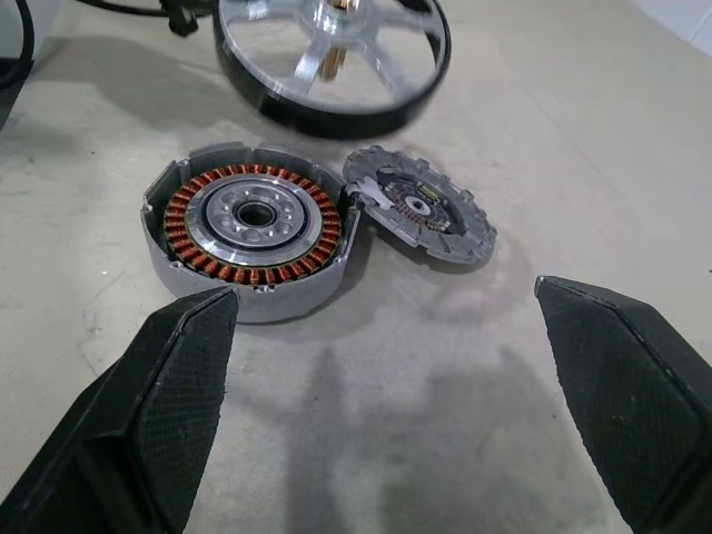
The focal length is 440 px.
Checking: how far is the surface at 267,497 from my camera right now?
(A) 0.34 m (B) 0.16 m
(B) 0.16 m

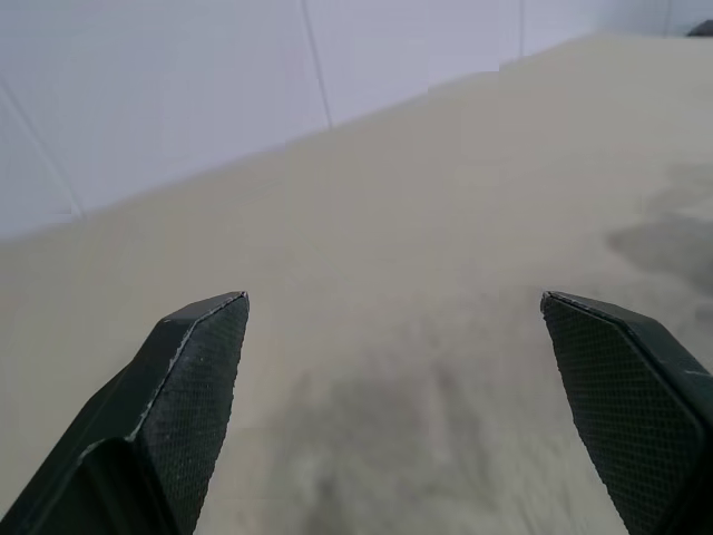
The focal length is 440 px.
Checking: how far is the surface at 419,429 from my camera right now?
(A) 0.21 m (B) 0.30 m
(A) 0.21 m

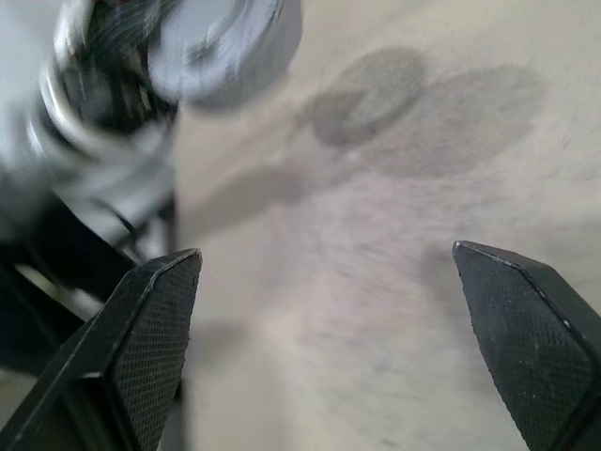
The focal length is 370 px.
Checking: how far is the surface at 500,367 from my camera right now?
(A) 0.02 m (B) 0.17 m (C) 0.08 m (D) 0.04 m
(C) 0.08 m

